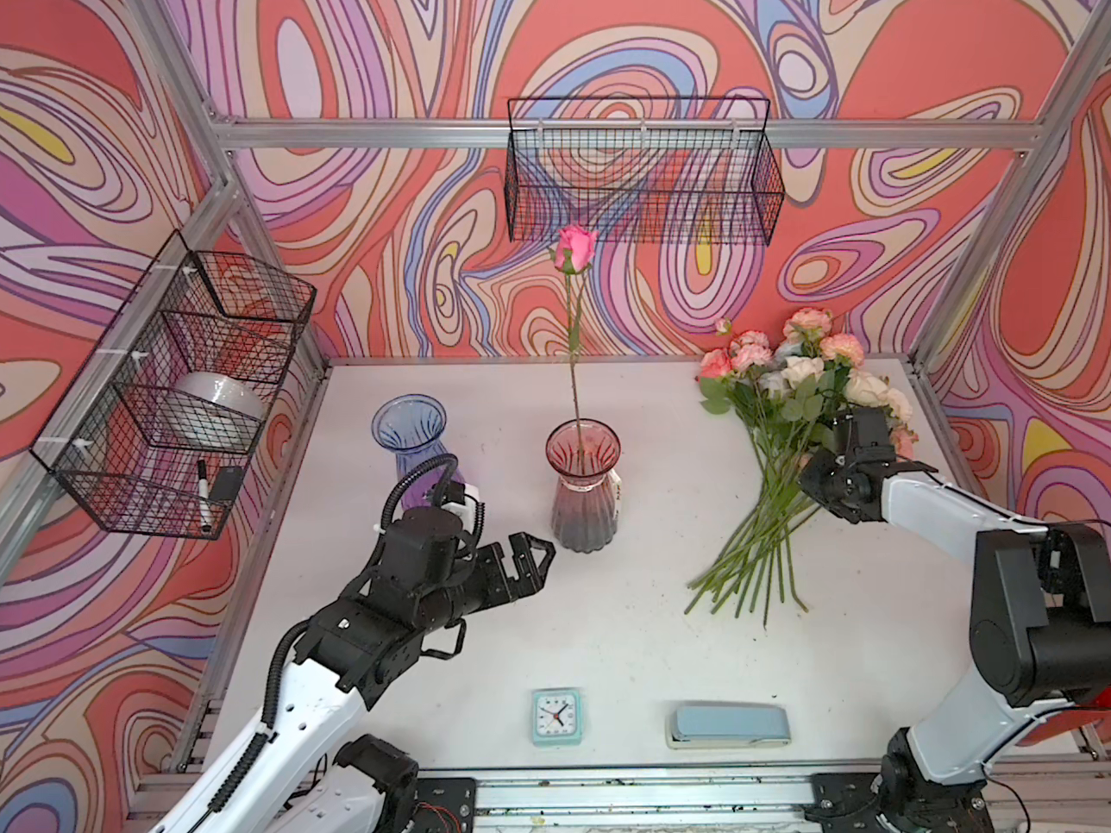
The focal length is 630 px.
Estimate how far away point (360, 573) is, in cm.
58.6
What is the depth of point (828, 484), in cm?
85.8
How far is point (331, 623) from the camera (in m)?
0.532
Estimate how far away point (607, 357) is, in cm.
128.2
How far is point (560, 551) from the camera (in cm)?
95.9
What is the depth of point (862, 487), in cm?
72.1
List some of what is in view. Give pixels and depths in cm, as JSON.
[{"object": "pink grey glass vase", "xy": [583, 453], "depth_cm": 89.3}, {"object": "small teal alarm clock", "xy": [552, 707], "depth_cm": 80.5}]
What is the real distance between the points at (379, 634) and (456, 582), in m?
0.117
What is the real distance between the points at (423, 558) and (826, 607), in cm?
62.2
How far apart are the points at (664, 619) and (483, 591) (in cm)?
34.6
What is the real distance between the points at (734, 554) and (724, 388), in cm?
35.3
